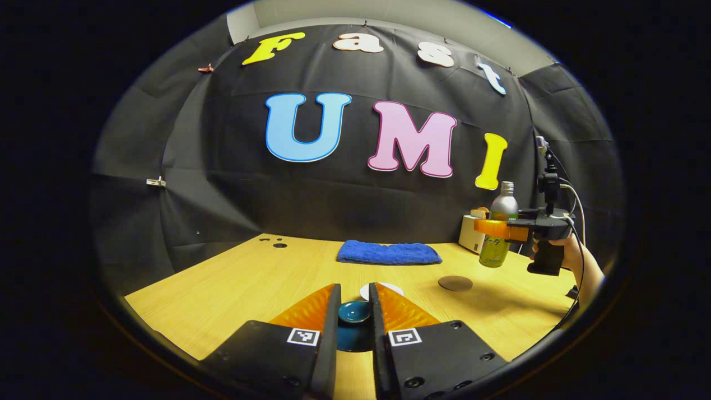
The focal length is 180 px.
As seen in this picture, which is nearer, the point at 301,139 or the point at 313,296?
the point at 313,296

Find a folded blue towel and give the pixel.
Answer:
(388, 252)

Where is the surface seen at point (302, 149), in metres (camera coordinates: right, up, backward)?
(-0.194, 0.210, -0.612)

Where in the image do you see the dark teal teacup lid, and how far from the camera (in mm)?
(354, 312), 103 mm

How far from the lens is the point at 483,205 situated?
2.406ft

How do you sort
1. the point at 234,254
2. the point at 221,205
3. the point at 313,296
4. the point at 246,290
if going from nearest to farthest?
1. the point at 313,296
2. the point at 246,290
3. the point at 234,254
4. the point at 221,205

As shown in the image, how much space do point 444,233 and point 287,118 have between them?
87.5 cm

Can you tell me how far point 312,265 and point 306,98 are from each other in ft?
2.238

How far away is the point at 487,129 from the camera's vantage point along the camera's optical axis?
2.173ft

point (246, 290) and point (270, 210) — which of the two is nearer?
point (246, 290)

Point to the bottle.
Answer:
(495, 252)

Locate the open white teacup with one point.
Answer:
(365, 292)

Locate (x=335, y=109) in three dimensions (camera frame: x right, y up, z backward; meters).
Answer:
(-0.078, 0.396, -0.602)

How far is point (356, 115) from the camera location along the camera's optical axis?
2.039 ft

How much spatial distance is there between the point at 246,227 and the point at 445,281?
2.535 feet

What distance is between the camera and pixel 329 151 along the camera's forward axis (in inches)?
24.71

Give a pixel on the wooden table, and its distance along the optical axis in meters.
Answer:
(249, 278), 0.329 meters

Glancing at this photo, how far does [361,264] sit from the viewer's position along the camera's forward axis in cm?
51.7

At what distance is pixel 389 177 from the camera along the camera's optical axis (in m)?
0.678

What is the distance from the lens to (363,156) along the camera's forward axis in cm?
65.3

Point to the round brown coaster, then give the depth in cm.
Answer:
[455, 283], 36.7 cm

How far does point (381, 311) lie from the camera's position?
0.297 feet

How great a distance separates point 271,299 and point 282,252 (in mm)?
284
